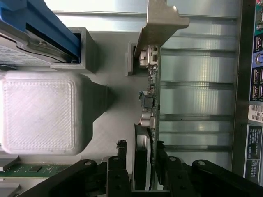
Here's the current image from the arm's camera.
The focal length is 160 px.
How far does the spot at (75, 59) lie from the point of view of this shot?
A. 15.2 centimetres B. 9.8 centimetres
A
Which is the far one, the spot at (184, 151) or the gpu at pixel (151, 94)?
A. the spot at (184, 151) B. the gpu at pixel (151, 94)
A
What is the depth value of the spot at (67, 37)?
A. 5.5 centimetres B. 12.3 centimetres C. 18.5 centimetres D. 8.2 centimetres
B
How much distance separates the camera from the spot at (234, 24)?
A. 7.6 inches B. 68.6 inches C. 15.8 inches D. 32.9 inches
A
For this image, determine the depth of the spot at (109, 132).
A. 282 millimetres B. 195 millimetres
B
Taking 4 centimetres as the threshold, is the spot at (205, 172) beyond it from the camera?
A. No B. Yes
B
